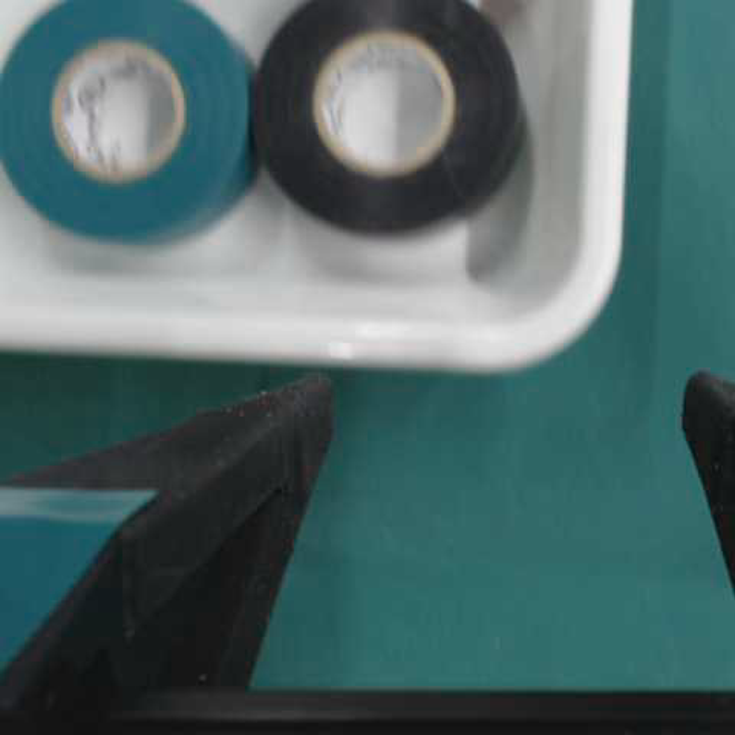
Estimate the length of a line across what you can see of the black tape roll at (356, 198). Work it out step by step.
True span: about 7.1 cm
Edges: (254, 115), (521, 115)
Span in pixels = 521 - 254 = 267 px
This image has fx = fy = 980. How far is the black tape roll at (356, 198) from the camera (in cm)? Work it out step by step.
Distance from the camera = focal length * true span / span in pixels = 980 * 7.1 / 267 = 26.1 cm
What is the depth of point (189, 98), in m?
0.26
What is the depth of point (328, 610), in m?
0.28
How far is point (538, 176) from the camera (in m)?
0.27
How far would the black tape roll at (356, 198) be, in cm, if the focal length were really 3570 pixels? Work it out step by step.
Distance from the camera = focal length * true span / span in pixels = 3570 * 7.1 / 267 = 94.9 cm
